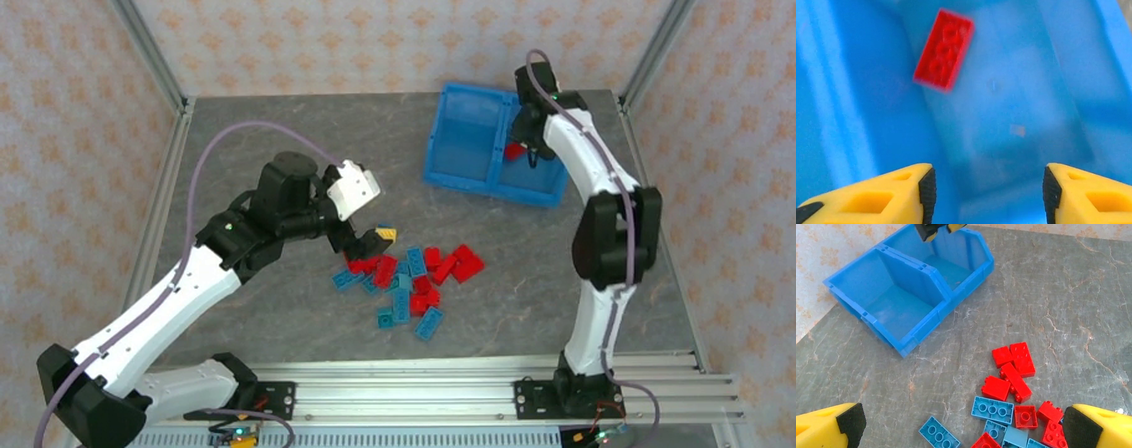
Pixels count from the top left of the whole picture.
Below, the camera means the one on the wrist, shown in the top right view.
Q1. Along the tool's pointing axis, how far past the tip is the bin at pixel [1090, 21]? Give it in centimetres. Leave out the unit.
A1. 7.0

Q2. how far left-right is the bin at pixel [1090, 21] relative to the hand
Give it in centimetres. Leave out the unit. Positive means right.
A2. +5.5

